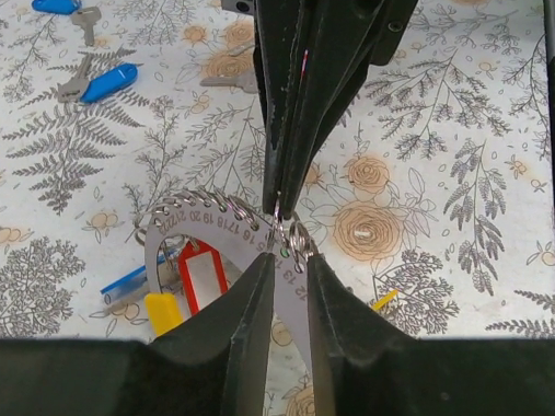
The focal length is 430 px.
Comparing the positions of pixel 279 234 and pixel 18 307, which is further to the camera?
pixel 18 307

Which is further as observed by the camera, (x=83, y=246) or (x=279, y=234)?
(x=83, y=246)

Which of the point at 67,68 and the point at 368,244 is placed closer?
the point at 368,244

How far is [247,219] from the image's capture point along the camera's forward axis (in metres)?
0.16

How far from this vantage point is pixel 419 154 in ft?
0.90

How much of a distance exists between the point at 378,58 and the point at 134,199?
0.567ft

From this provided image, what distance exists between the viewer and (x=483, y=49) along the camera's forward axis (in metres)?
0.32

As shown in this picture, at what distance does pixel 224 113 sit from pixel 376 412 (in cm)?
28.1

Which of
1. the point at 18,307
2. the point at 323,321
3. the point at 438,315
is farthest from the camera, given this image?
the point at 18,307

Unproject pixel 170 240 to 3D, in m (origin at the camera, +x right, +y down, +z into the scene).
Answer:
(-0.050, 0.015, 0.203)

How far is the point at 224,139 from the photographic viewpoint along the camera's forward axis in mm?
294

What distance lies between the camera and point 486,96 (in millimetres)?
297

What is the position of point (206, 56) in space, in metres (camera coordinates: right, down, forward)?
(-0.056, -0.121, 0.341)

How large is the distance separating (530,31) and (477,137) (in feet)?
0.42

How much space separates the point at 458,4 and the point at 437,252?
238mm

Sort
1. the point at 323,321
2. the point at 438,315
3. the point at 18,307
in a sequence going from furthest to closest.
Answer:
1. the point at 18,307
2. the point at 438,315
3. the point at 323,321

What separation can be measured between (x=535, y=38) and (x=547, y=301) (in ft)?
0.73

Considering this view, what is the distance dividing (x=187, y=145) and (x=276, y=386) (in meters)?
0.17

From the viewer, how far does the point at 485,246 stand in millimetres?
237

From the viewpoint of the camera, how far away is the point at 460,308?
22.1 centimetres

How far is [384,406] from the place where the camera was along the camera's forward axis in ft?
0.13

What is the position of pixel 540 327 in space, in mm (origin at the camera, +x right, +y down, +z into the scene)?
(136, 62, 212)

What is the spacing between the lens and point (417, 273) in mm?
233
